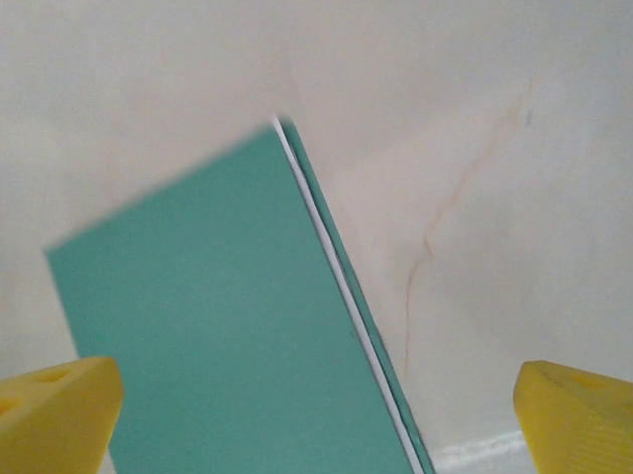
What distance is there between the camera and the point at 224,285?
0.288 metres

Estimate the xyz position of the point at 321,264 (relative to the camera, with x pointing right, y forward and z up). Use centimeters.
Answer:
(0.3, 25.9, -1.8)

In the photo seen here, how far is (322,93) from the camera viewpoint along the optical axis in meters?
0.254

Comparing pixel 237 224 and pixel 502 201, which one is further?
pixel 237 224

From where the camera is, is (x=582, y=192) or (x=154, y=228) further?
(x=154, y=228)

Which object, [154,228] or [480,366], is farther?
[154,228]

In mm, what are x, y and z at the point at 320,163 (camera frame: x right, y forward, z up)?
(3, 256, 47)

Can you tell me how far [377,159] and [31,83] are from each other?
1.083 feet

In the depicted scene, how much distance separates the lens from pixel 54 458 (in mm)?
72

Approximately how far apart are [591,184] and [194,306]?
264mm

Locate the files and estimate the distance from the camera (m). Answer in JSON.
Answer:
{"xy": [344, 287], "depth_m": 0.254}

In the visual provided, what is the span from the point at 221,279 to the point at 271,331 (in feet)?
0.173

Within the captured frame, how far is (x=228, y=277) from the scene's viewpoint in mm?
287

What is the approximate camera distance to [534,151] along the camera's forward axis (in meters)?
0.211

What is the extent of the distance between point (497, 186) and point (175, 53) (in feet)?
0.804

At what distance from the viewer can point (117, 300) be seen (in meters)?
0.328

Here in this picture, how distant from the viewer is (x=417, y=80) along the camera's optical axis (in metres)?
0.232

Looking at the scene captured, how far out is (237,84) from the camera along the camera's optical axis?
0.276m
